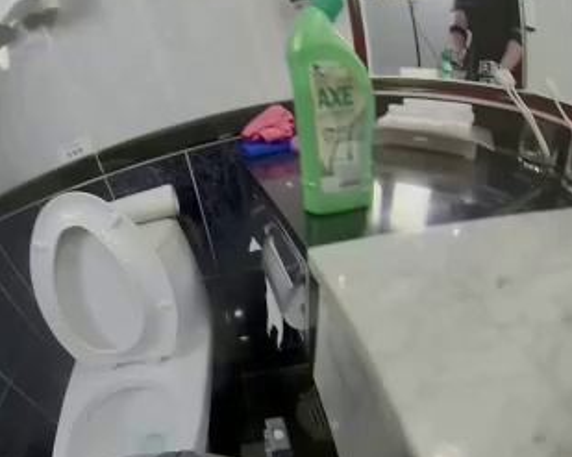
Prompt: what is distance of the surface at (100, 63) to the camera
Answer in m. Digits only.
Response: 0.558

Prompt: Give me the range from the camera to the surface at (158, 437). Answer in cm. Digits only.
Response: 45.5

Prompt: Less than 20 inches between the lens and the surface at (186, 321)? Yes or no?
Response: No.

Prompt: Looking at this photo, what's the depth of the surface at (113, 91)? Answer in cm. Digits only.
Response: 59.3

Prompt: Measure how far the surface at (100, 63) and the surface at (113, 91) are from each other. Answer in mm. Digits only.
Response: 75

